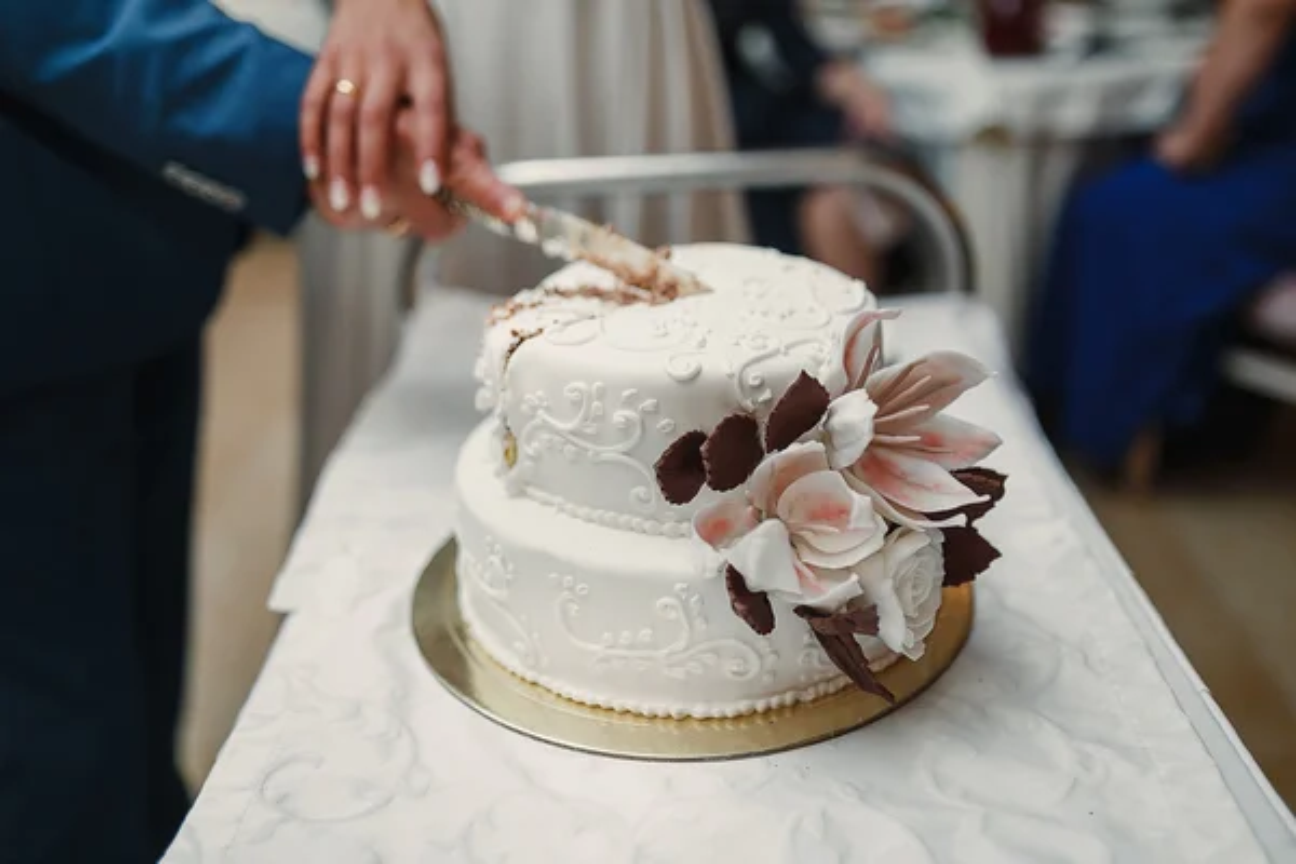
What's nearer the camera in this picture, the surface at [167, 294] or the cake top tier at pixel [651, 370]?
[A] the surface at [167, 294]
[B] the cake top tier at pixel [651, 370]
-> B
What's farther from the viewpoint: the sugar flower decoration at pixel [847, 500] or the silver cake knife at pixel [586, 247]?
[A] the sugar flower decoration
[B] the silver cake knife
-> B
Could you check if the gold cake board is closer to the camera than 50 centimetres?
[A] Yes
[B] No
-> B
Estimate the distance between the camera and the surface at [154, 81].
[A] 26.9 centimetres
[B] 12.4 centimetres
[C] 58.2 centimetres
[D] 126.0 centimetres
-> D
